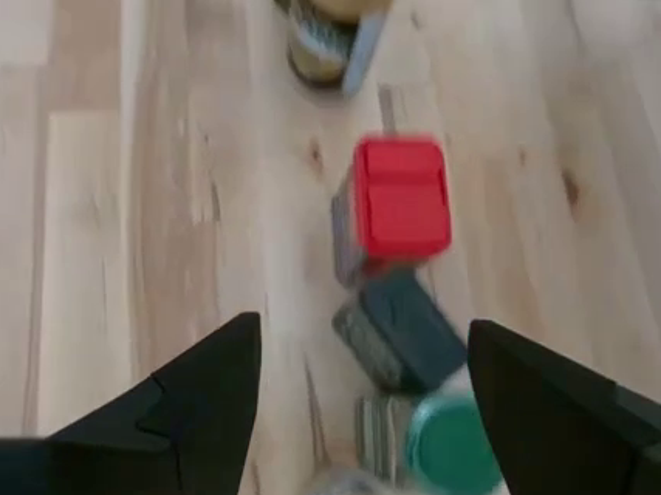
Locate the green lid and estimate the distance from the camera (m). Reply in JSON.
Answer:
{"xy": [455, 447], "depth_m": 0.201}

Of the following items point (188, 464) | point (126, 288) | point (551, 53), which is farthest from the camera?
point (551, 53)

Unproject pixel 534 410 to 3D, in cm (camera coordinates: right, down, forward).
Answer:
(3.3, 2.6, 8.0)

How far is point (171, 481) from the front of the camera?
0.188 ft

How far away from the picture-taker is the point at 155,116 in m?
0.33

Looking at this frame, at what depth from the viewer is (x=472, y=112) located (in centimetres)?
37.5

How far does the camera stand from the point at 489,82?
1.264ft

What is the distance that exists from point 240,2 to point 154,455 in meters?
0.38

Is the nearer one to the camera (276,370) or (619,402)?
(619,402)

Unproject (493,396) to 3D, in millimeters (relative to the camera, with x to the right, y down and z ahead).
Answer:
(30, 28, 94)

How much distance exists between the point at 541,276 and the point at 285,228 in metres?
0.18

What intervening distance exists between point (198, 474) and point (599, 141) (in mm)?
407

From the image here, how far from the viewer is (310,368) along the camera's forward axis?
30.4cm

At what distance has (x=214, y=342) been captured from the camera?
8.9 centimetres

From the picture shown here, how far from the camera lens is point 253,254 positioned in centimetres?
31.8

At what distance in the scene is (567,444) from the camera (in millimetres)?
72

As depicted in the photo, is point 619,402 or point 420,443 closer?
point 619,402

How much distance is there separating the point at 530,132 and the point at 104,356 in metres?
0.33
